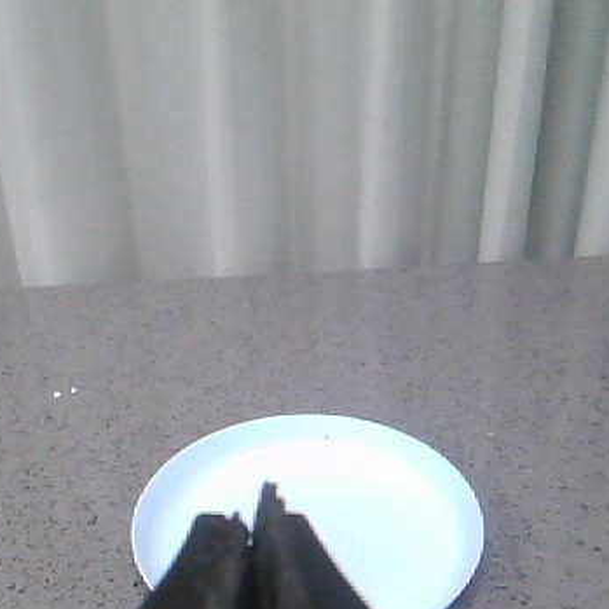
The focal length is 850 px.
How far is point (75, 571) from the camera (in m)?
0.459
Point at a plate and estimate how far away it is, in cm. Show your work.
Pixel: (395, 513)
Endpoints: (149, 481), (481, 549)
Size in pixels = √((481 − 149)² + (549 − 481)²) = 339 px
Real size ≈ 18.5 cm
Distance = focal length × real size ÷ size in pixels = 850 × 18.5 ÷ 339 = 46.4 cm
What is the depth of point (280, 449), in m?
0.529
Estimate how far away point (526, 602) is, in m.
0.423
